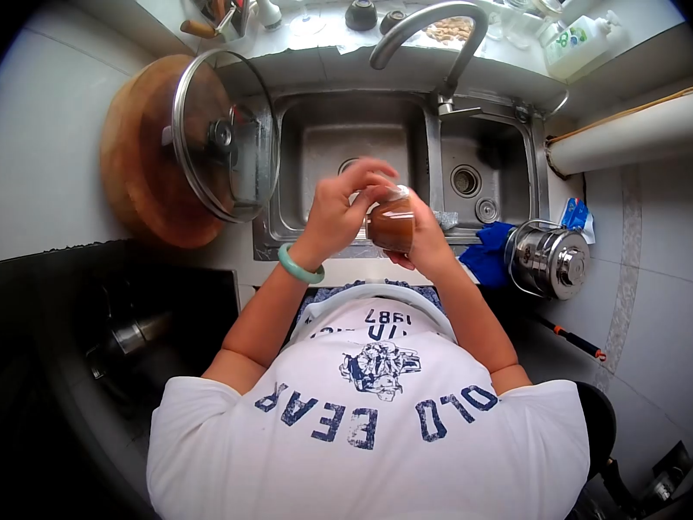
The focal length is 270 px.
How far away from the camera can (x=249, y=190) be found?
1.915ft

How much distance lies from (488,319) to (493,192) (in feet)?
2.029

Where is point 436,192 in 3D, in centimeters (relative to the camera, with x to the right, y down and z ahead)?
(22.2, -16.8, 61.3)

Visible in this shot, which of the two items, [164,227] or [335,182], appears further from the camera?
[164,227]

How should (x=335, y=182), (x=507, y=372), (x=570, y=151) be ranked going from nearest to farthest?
(x=335, y=182), (x=507, y=372), (x=570, y=151)

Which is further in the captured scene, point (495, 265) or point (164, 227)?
point (495, 265)

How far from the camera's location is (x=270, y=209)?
627 millimetres

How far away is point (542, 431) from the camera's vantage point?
6.01 inches

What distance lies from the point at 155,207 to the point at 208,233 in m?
0.160

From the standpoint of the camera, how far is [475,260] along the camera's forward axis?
0.605 m

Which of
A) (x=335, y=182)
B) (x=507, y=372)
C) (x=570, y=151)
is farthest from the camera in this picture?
(x=570, y=151)

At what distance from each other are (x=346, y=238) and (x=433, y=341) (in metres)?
0.154

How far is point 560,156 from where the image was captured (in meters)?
0.507

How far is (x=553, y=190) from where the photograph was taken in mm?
576

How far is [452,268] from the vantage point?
301mm

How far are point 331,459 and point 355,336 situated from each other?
6.51 inches

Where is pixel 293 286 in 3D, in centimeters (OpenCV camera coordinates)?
(-6.7, 3.3, 33.0)

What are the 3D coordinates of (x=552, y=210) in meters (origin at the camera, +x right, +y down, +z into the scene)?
(0.586, -0.142, 0.580)

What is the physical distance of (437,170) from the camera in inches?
23.85

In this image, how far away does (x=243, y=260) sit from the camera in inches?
25.76

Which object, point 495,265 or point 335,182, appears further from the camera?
point 495,265

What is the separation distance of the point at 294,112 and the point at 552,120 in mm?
797

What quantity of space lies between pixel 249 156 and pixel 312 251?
0.413 m
